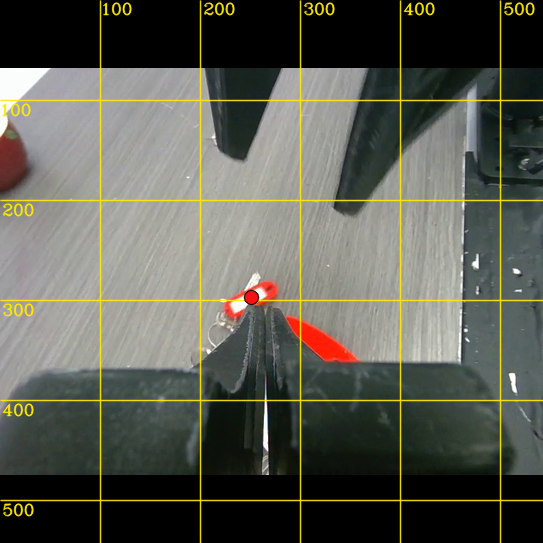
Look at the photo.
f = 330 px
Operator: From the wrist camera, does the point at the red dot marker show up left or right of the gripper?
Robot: Should be left.
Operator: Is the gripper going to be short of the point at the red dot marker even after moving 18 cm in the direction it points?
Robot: no
